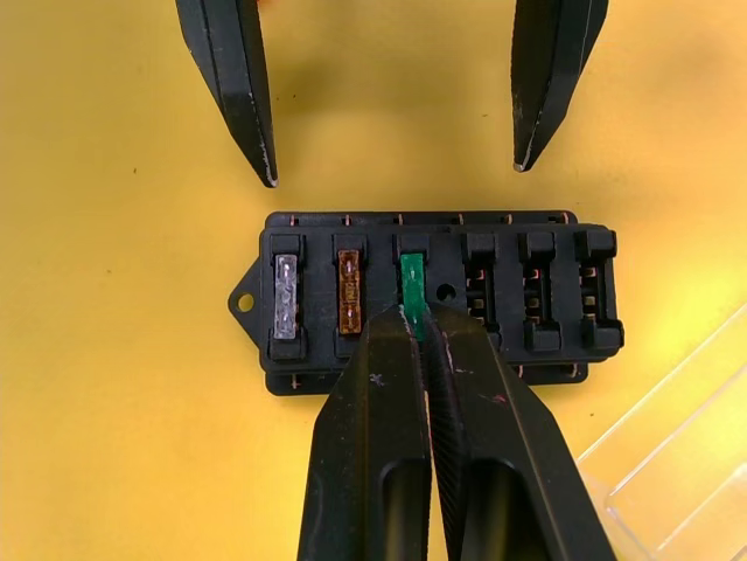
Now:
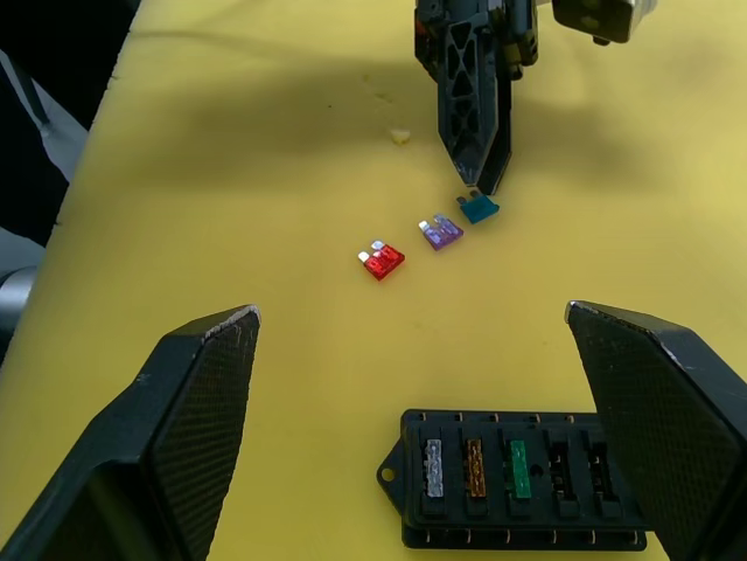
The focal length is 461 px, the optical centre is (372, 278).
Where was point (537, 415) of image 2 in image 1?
[460, 215]
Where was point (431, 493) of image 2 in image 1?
[278, 333]
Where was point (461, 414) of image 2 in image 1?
[348, 217]
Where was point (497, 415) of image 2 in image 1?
[402, 216]
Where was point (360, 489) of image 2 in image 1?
[206, 323]
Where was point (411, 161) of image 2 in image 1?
out of view
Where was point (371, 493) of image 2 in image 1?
[223, 328]
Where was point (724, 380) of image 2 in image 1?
on the gripper
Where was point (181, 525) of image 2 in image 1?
on the gripper
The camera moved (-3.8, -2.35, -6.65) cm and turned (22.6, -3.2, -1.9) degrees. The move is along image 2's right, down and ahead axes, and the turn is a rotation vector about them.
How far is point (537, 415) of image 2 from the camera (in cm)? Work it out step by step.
Same point in image 1: (460, 215)
Lens distortion: small
With the camera's turn undone = (460, 215) rotated by (-22.6, 3.2, 1.9) degrees = (489, 404)
Shift in x = 489 − 537 = -48 px
Pixels from centre = 489 − 372 = 117 px
Depth = (focal length × move right − pixels from centre × move ahead) ÷ shift = (461 × (-3.8) − 117 × (-6.65)) ÷ (-48) = (-1751.8 − (-778.05)) ÷ (-48) = -973.75 ÷ (-48) = 20.3 cm
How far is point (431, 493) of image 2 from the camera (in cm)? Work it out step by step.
Same point in image 1: (278, 333)
Lens distortion: small
With the camera's turn undone = (278, 333) rotated by (-22.6, 3.2, 1.9) degrees = (289, 533)
Shift in x = 289 − 431 = -142 px
Pixels from centre = 289 − 372 = -83 px
Depth = (focal length × move right − pixels from centre × move ahead) ÷ shift = (461 × (-3.8) − (-83) × (-6.65)) ÷ (-142) = (-1751.8 − 551.95) ÷ (-142) = -2303.75 ÷ (-142) = 16.2 cm
